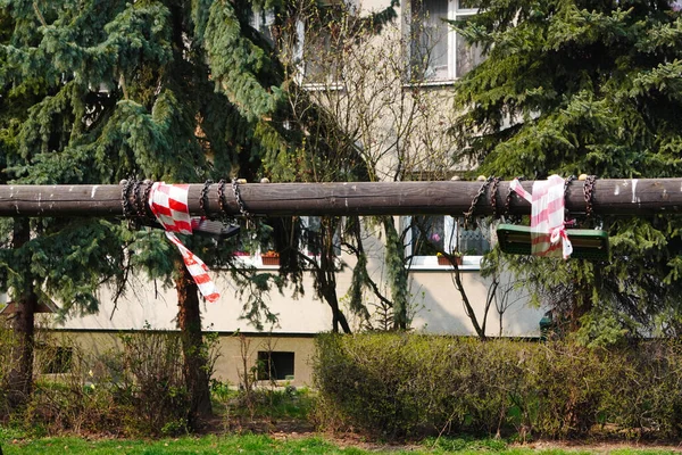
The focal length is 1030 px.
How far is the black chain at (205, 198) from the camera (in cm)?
808.6
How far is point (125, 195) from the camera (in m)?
8.180
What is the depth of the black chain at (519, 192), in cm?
760.5
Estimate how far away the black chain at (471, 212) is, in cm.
763.5
